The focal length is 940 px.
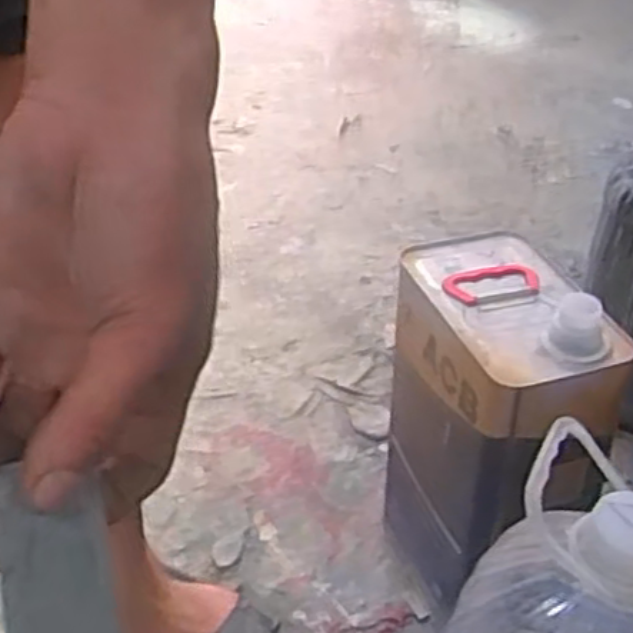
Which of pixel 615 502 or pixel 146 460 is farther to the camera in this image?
pixel 615 502

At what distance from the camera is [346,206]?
1276mm

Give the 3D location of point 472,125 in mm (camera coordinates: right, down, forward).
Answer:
(264, -324, 1562)

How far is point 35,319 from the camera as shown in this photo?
310 mm

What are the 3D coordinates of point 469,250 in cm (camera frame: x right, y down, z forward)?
(11.7, -5.0, 71.1)

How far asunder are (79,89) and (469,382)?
403 mm

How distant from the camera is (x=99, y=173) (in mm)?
274

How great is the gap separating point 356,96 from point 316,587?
3.139 feet

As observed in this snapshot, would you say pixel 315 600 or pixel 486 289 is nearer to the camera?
pixel 486 289

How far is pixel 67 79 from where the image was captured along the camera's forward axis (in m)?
0.278

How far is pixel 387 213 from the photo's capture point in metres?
1.289

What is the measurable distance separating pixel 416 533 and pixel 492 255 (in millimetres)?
248

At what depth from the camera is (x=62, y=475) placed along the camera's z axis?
0.280 m

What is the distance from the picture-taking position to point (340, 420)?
971 millimetres

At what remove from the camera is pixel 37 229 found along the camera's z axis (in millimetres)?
294

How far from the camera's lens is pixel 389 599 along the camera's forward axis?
0.808 metres

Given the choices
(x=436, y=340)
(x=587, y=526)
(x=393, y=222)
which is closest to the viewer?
(x=587, y=526)

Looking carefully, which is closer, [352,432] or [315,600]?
[315,600]

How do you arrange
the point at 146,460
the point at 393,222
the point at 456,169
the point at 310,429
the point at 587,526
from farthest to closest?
1. the point at 456,169
2. the point at 393,222
3. the point at 310,429
4. the point at 587,526
5. the point at 146,460

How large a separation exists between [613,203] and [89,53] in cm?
71.0

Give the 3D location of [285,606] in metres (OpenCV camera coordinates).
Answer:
(-0.025, 0.240, 0.793)

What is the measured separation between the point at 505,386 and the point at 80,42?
0.391 m

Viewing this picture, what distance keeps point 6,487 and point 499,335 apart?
0.401 metres
